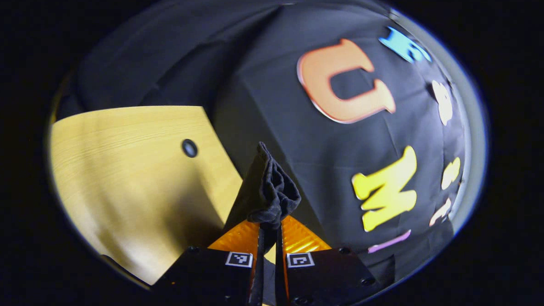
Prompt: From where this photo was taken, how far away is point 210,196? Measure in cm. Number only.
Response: 36.1

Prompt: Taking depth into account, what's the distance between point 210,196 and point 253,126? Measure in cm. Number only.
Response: 27.4

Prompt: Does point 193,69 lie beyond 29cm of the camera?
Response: Yes

